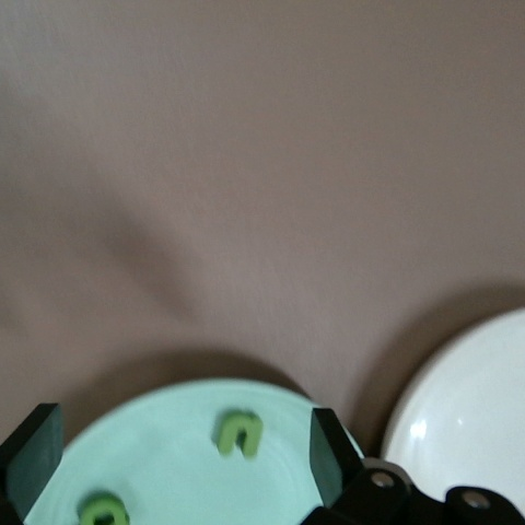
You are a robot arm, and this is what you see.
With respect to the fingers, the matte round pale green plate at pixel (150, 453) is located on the left.
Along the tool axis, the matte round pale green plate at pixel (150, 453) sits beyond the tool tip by 72 millimeters.
